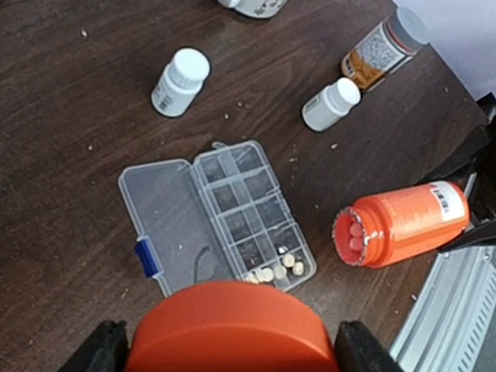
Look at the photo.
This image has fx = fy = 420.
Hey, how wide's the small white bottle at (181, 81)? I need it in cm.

3.0 cm

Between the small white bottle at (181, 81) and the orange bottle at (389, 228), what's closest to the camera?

the orange bottle

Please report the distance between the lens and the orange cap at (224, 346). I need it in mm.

74 mm

